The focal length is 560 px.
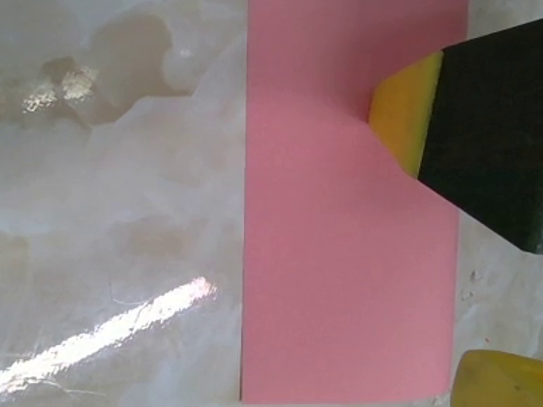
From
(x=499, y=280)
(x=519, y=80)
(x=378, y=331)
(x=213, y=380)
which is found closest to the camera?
(x=519, y=80)

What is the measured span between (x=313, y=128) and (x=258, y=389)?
0.09m

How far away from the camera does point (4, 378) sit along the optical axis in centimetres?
13.9

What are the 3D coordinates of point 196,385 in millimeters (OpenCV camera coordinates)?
(-25, 59, 183)

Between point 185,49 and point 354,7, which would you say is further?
point 354,7

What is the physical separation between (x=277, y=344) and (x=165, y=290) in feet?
0.18

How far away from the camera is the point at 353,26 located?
20.7 centimetres

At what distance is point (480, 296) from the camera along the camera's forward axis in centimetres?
29.4

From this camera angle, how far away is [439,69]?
149 mm

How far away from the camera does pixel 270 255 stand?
0.20 m

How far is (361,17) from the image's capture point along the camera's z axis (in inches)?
8.25

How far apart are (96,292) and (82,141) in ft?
0.14

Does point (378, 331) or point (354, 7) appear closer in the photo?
point (354, 7)

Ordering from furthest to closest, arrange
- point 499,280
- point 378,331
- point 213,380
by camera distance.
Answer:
point 499,280, point 378,331, point 213,380

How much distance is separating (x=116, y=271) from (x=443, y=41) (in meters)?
0.17

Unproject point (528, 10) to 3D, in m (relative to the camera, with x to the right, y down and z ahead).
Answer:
(0.126, -0.096, 0.288)

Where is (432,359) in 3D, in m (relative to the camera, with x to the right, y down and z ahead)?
(0.073, 0.072, 0.272)

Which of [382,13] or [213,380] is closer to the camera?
[213,380]

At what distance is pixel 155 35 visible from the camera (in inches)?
6.04

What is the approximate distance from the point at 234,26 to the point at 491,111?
0.257 feet

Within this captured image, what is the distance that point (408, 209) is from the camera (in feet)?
0.80

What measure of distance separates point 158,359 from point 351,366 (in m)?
0.09

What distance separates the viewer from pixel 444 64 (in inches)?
5.83
